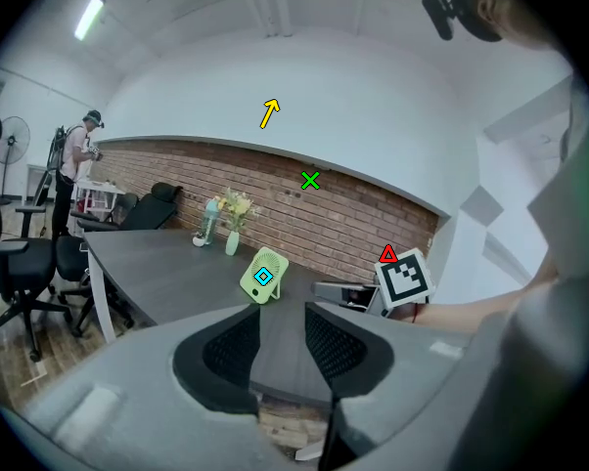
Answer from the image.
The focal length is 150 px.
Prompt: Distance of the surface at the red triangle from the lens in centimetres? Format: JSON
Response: {"result_cm": 95.5}

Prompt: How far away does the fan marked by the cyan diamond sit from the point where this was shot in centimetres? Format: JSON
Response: {"result_cm": 47.2}

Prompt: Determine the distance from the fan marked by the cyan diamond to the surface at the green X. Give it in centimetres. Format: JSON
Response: {"result_cm": 75.4}

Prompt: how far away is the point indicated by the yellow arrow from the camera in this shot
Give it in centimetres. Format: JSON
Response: {"result_cm": 82.4}

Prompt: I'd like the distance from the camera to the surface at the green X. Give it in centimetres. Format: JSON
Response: {"result_cm": 97.8}

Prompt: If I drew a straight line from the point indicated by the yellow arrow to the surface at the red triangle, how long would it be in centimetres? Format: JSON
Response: {"result_cm": 136.3}

